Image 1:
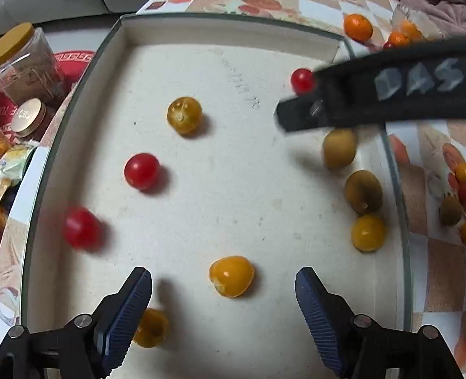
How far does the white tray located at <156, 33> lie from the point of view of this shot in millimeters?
193 millimeters.
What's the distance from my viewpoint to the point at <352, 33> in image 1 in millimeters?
240 millimeters.
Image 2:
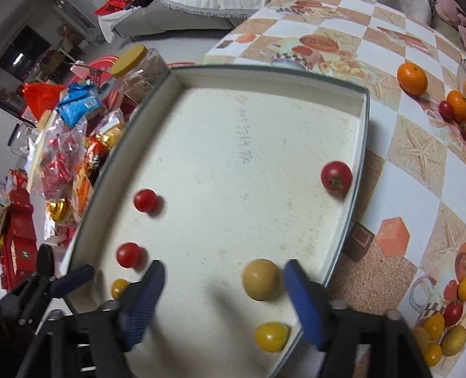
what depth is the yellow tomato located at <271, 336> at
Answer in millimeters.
105 millimeters.
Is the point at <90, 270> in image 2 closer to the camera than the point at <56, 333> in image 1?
No.
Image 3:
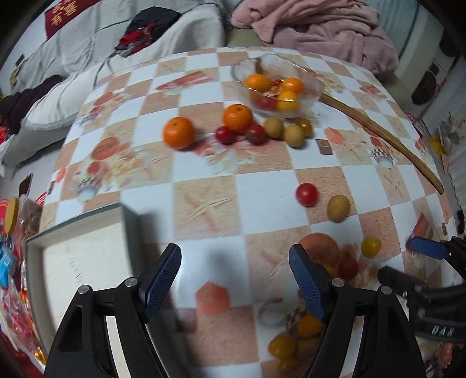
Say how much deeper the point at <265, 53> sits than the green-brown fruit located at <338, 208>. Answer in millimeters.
147 millimeters.
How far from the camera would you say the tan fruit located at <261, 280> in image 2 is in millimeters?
120 millimeters.
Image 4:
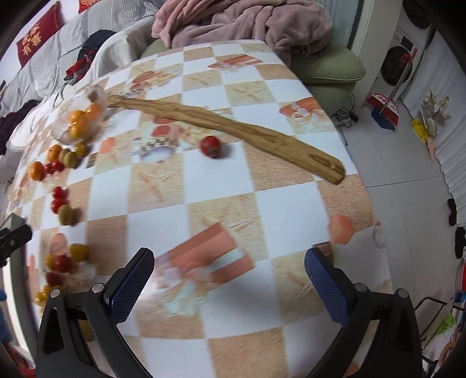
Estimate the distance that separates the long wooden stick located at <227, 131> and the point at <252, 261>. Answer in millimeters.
141 millimeters.
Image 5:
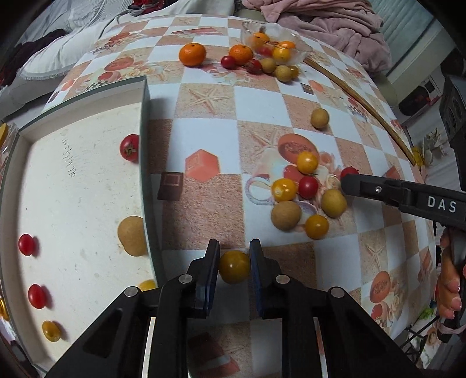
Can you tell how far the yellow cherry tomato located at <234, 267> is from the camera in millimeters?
109 millimeters.
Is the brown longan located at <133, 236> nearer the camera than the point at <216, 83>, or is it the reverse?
The brown longan located at <133, 236>.
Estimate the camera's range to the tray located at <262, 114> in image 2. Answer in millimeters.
185 millimeters.
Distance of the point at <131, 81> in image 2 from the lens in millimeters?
408 millimeters.
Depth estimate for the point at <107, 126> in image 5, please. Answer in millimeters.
144 millimeters.
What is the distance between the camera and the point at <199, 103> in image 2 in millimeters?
214 millimeters.
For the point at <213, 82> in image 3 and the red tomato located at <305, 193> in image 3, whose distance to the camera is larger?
The point at <213, 82> in image 3.
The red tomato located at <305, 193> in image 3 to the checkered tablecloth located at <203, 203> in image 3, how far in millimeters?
99 millimeters.
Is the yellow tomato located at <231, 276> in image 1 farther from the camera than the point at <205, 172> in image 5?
No.
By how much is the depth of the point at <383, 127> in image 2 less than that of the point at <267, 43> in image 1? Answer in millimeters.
55 millimeters.
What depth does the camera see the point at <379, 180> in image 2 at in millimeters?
138 millimeters.
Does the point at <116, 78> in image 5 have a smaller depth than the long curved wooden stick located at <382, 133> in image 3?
Yes.
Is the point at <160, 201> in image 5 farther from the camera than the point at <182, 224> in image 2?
No.
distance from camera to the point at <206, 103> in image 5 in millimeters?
179 millimeters.
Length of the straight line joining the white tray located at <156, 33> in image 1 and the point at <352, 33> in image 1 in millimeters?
226 millimeters.
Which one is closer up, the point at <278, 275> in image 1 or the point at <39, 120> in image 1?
The point at <278, 275> in image 1.
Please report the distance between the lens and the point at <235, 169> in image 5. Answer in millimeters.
160 millimeters.
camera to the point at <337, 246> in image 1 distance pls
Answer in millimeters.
145 millimeters.
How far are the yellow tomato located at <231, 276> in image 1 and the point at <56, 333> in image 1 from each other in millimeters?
84 millimeters.
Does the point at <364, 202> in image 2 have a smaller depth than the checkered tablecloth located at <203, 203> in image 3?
Yes.
